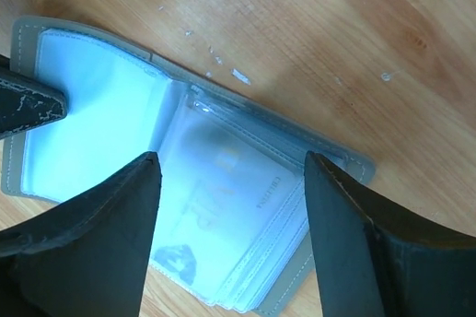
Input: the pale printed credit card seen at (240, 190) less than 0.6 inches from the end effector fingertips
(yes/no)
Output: No.
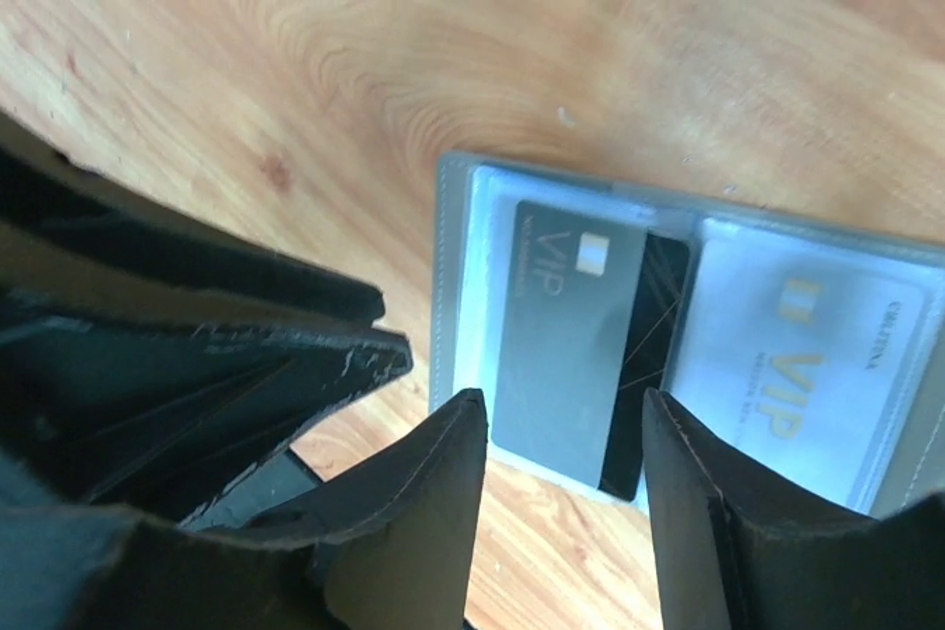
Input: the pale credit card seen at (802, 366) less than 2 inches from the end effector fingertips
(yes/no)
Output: No.
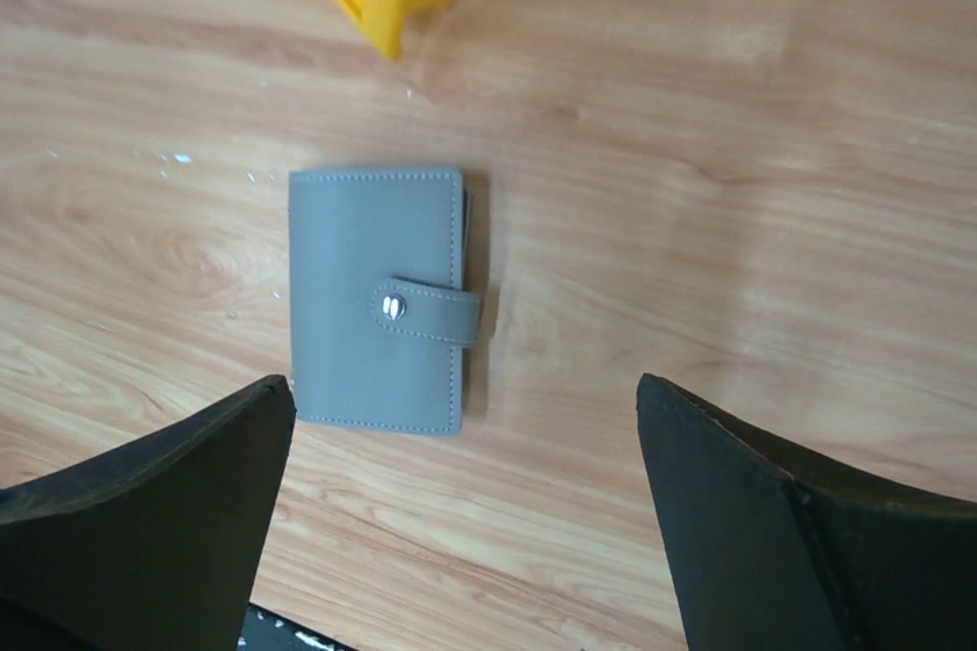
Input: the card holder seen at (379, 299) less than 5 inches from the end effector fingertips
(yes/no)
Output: Yes.
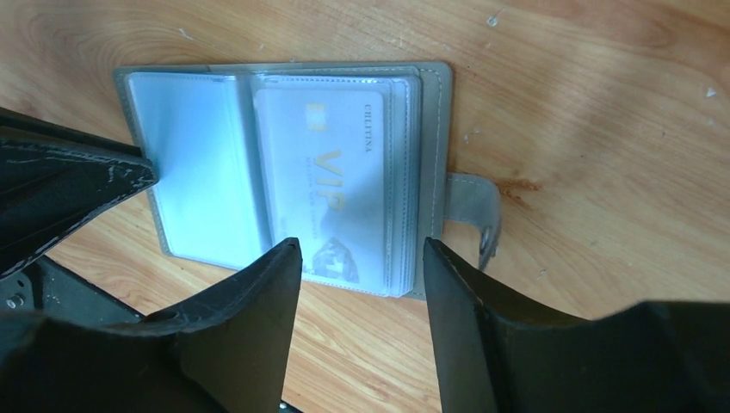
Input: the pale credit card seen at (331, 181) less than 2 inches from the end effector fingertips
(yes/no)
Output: Yes.
